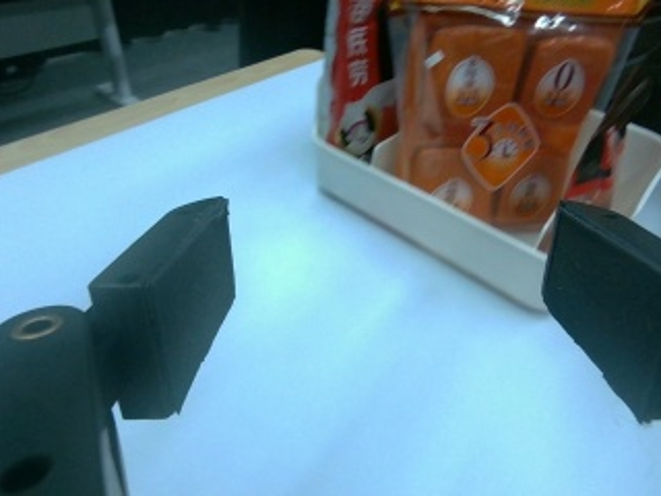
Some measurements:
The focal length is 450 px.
(1) Between the spot at pixel column 1, row 151 and the orange bag at column 500, row 114, what's the distance (centimeters)? Roughly is fine. Spell it out.
Solution: Forty-one centimetres.
(2) distance camera the spot at pixel column 315, row 327
Report lengths in centimeters. Roughly is fine. Spell it out.
Solution: Twenty-eight centimetres.
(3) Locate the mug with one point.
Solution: Mug not visible.
(4) I want to know how far the spot at pixel column 474, row 158 is from the camera. Report lengths in centimeters. Roughly is fine. Spell it out.
Solution: Thirty-one centimetres.
